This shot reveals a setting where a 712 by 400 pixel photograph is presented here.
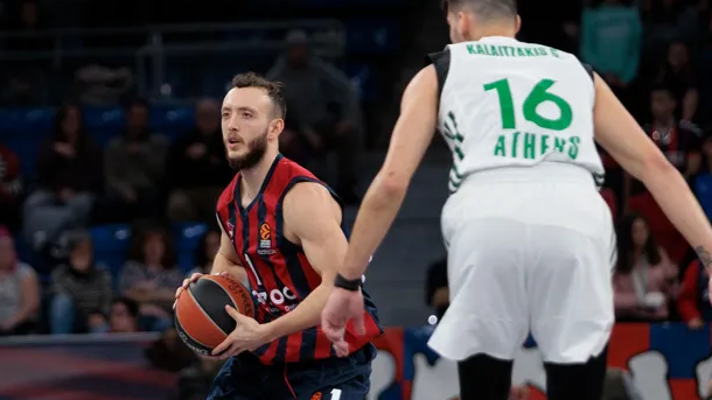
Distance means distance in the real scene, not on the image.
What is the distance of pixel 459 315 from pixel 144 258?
7.23 meters

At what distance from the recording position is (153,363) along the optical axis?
927 cm

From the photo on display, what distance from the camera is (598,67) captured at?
12.3 m

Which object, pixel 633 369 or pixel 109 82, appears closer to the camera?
pixel 633 369

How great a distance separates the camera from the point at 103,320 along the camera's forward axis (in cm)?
1072

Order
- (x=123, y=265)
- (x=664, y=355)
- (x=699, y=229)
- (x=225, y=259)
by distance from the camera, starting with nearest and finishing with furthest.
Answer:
(x=699, y=229)
(x=225, y=259)
(x=664, y=355)
(x=123, y=265)

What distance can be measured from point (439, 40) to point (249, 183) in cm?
902

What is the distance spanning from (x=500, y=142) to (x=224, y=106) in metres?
1.59

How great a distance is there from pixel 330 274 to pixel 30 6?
9817 millimetres

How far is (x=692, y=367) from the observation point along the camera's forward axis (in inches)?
364

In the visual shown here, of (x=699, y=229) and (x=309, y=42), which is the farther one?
(x=309, y=42)

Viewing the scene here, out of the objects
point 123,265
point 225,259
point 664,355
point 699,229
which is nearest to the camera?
point 699,229

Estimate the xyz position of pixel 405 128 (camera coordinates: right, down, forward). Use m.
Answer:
(0.15, -0.22, 4.49)

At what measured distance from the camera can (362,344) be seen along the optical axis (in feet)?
19.1

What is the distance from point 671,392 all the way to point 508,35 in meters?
5.04

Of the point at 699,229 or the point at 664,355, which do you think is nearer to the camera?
the point at 699,229

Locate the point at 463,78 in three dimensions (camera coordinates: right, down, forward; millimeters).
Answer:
(335, -376, 4577)

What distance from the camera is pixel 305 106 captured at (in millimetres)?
12560

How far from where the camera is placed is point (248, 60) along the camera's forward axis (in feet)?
44.4

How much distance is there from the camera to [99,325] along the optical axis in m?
10.6

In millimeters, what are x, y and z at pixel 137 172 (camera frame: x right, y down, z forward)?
(-1874, -240, 12721)

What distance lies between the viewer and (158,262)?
37.1ft

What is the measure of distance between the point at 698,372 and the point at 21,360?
13.9ft
